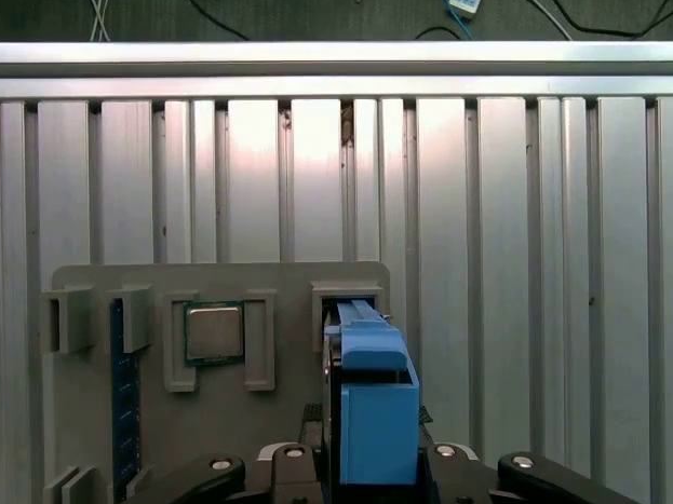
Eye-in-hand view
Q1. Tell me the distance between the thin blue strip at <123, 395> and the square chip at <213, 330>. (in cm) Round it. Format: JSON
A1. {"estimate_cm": 6}

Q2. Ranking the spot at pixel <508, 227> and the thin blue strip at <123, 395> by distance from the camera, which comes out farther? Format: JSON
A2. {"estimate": "spot at pixel <508, 227>"}

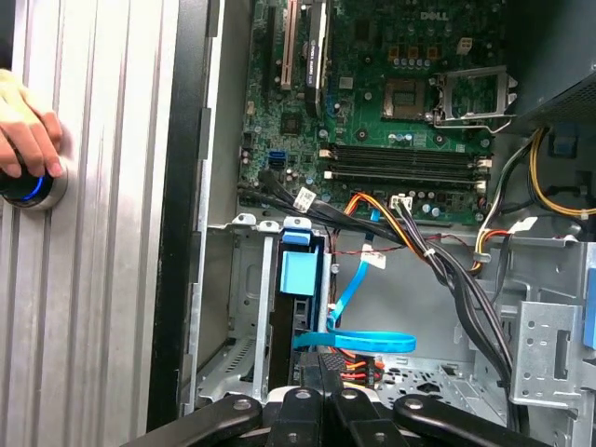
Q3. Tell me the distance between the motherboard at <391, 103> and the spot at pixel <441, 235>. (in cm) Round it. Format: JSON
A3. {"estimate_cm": 14}

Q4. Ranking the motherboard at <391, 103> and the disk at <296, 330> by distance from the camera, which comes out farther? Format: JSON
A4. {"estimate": "motherboard"}

